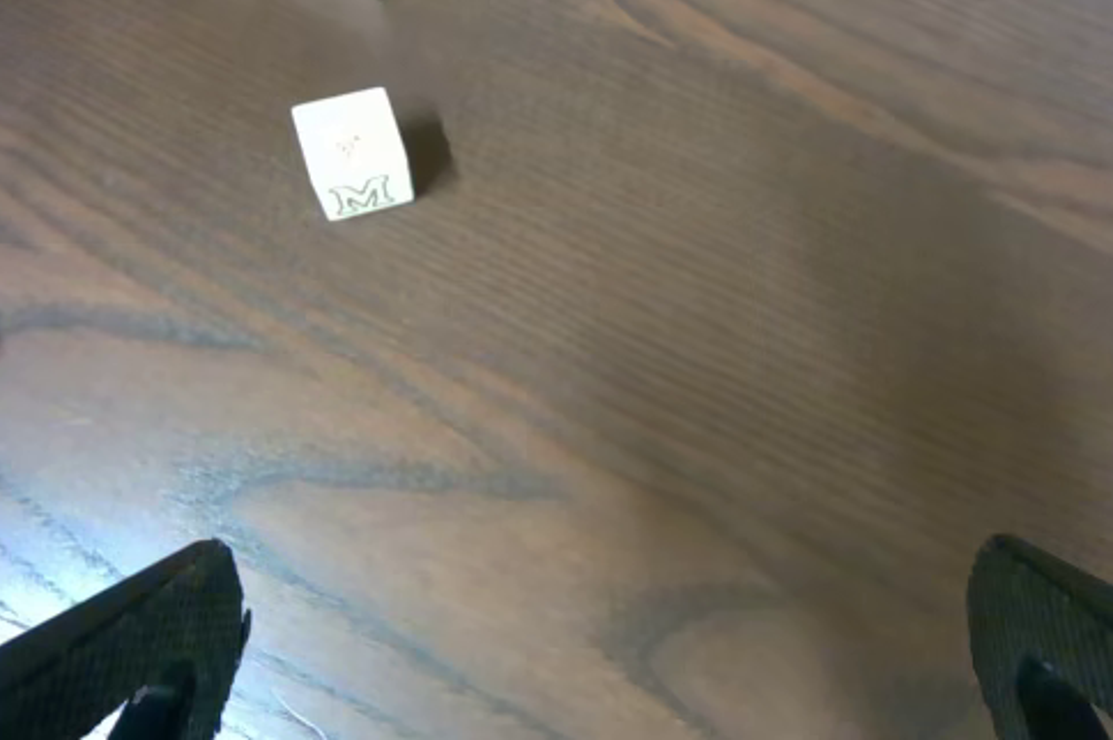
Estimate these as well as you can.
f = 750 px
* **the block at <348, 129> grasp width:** 0.030 metres.
